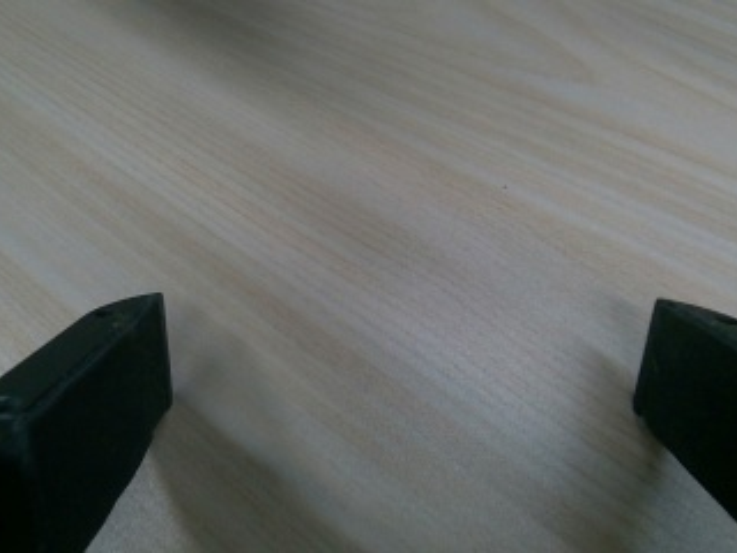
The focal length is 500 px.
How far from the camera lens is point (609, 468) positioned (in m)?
0.095

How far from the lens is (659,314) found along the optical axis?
8.0 centimetres

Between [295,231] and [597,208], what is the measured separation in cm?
7.2

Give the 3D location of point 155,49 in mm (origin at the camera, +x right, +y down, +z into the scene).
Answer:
(-62, -66, 144)

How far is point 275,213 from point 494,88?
0.233 feet

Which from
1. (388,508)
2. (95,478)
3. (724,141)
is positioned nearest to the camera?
(95,478)

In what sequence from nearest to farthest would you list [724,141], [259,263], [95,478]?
[95,478] < [259,263] < [724,141]

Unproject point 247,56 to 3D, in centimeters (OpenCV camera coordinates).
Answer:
(-3.5, -6.3, 14.3)

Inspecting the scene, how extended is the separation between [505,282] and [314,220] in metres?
0.046

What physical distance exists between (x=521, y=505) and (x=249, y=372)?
57mm

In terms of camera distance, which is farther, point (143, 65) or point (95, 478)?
point (143, 65)

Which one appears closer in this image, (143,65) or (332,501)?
(332,501)

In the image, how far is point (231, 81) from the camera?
5.44 inches

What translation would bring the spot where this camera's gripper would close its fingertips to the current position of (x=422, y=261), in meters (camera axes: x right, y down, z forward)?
(0.007, -0.010, 0.001)

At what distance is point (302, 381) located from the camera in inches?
3.95

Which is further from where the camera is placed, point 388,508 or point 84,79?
point 84,79

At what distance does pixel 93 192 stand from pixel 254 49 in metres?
0.062

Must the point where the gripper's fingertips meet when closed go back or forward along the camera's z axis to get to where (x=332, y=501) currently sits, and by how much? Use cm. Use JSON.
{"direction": "back", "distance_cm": 2.2}

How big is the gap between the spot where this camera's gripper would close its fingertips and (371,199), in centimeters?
2.7

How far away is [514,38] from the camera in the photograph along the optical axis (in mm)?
149

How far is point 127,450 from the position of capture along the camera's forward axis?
69 mm

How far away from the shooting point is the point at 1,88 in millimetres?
135

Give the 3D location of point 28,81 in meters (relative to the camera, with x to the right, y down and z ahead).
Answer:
(-0.096, -0.055, 0.137)

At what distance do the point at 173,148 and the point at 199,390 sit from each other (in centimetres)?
6.4

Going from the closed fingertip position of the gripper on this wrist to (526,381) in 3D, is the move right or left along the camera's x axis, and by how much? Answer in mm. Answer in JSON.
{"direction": "right", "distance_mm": 27}

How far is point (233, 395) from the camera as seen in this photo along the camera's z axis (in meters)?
0.098

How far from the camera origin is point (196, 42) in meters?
0.145
